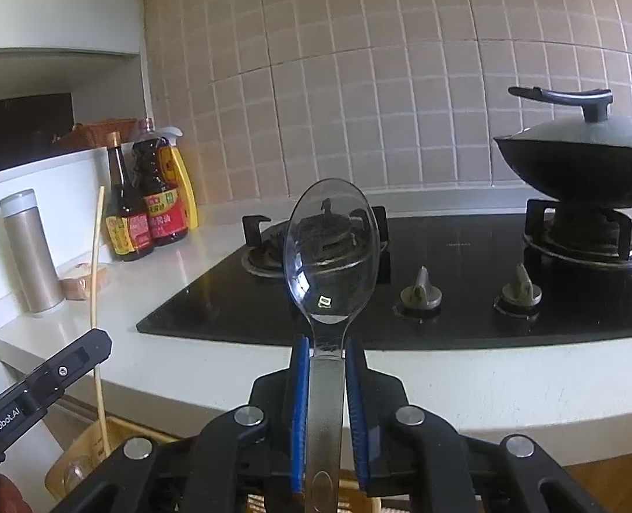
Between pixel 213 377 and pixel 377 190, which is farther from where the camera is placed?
pixel 377 190

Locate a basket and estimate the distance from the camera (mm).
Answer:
(96, 441), 178 mm

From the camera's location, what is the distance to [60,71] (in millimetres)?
652

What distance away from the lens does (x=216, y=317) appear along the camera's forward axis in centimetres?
38.5

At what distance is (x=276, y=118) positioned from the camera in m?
0.760

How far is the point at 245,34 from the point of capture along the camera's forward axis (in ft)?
2.307

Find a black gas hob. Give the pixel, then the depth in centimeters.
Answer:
(475, 290), 34.9 centimeters

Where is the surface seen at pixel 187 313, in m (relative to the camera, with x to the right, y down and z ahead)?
(-0.154, 0.067, 0.402)

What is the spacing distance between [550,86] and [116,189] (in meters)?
0.926

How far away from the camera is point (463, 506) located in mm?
50

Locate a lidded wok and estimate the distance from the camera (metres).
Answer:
(590, 156), 0.286 metres

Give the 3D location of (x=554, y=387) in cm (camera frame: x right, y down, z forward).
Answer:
(16.7, 9.2, 19.9)

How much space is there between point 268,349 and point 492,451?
0.262 metres

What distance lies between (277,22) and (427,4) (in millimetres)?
330

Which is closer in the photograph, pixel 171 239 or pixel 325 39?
pixel 325 39

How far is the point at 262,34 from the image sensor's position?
694mm

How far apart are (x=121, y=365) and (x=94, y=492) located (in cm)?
30.4

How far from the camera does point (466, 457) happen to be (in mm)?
62

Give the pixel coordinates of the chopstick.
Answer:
(93, 290)

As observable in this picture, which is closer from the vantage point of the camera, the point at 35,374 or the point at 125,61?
the point at 35,374

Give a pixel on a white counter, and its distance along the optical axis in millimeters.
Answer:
[532,383], 209 millimeters

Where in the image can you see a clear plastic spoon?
(330, 249)

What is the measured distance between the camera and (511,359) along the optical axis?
0.240 m
